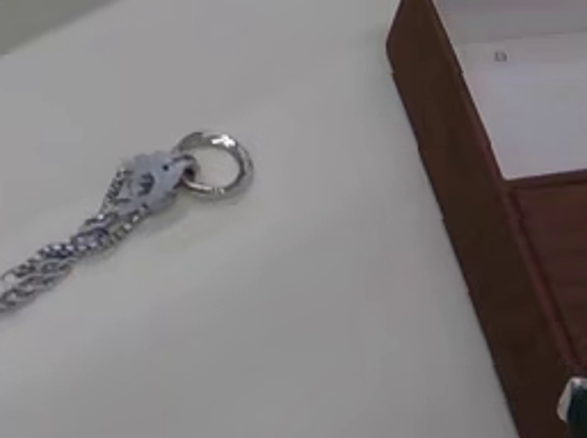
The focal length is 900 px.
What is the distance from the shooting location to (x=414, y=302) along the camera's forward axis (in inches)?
8.43

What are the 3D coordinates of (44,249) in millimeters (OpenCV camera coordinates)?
(-57, 7, 202)

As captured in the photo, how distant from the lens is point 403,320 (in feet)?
0.69

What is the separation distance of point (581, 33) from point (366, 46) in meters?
0.06

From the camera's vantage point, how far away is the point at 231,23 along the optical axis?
9.87 inches

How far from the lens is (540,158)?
241 mm

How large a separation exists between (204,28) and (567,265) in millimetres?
116

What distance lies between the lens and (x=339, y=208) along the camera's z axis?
22.5 cm

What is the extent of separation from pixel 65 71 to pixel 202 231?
0.193 feet

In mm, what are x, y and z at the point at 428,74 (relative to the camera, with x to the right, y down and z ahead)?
(32, -34, 227)

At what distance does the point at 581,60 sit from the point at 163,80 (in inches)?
4.53

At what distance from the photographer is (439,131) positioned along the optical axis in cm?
22.5

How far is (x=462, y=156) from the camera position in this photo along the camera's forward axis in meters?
0.21

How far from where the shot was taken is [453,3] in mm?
235

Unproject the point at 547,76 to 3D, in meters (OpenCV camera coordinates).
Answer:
(0.068, -0.038, 0.257)

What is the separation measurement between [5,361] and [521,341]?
11.2 centimetres

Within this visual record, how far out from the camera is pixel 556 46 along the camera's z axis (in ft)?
0.85
